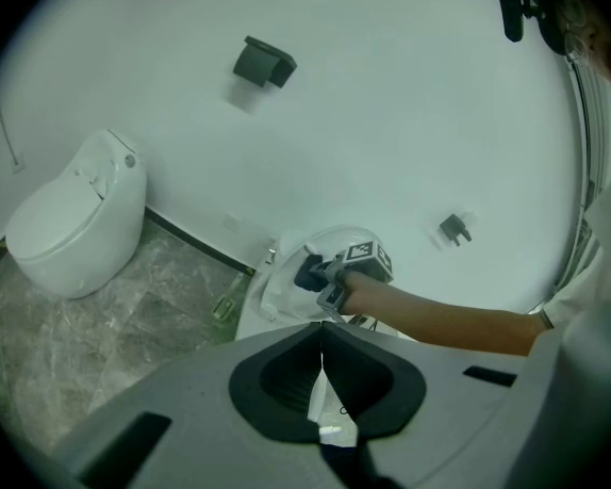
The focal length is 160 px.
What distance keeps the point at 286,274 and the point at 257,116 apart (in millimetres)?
589

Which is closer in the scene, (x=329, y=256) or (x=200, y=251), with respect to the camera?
(x=329, y=256)

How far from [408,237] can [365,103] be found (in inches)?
25.96

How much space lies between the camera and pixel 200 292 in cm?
81.0

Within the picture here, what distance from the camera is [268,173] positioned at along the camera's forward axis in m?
0.643

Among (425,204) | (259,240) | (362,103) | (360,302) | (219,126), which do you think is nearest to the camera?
(360,302)

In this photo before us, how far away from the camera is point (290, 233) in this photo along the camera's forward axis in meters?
0.577

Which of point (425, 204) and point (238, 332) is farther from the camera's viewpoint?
point (425, 204)

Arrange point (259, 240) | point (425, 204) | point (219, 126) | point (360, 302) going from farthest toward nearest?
point (259, 240) → point (425, 204) → point (219, 126) → point (360, 302)

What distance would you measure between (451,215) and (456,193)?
4.90 inches

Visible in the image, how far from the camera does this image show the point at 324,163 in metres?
0.599

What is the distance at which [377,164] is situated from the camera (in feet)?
1.880

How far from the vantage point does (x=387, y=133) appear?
495 millimetres

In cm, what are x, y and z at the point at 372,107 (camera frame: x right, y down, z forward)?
(23.1, -49.7, 44.5)

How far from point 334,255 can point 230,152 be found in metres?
0.596

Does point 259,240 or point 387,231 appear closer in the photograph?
point 387,231

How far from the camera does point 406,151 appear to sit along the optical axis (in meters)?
0.522

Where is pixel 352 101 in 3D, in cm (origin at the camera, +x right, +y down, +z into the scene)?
(16.0, -50.8, 44.5)

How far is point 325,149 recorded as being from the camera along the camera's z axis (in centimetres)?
56.6

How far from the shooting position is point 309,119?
504 mm

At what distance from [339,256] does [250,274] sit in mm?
856

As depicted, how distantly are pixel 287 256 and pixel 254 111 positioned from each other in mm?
553

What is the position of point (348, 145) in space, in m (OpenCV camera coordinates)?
(0.160, -0.380, 0.545)
